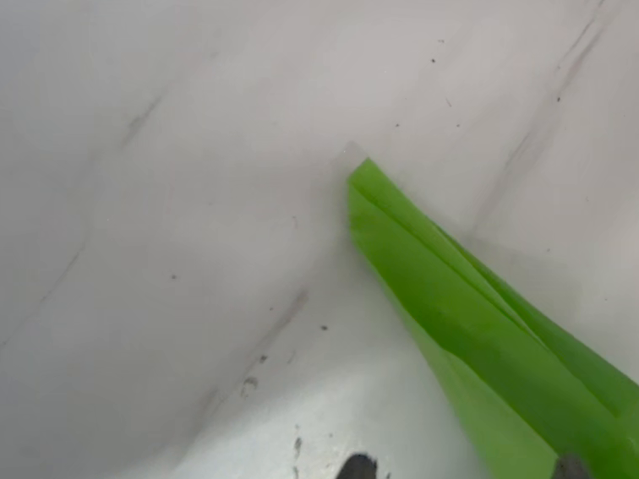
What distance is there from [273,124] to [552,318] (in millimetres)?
95

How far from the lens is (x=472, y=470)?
0.161m

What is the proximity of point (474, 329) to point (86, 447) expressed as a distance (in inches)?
3.43

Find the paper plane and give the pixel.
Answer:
(504, 376)

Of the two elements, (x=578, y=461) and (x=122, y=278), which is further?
(x=122, y=278)

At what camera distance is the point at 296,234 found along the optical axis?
143 millimetres

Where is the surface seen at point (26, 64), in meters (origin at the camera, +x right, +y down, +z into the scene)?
(-0.056, -0.034, 0.128)

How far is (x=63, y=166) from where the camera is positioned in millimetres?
132

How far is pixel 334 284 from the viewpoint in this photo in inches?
5.78

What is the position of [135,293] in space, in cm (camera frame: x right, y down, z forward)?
(-3.7, 1.0, 13.7)

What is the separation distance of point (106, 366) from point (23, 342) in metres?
0.016

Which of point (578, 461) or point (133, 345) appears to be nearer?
point (578, 461)

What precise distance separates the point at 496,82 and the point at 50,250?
111mm

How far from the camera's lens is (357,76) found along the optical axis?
5.61 inches

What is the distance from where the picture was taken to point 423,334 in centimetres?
14.7

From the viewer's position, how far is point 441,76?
147 mm

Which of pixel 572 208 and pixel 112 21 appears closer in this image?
pixel 112 21

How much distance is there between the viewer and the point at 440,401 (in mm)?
157
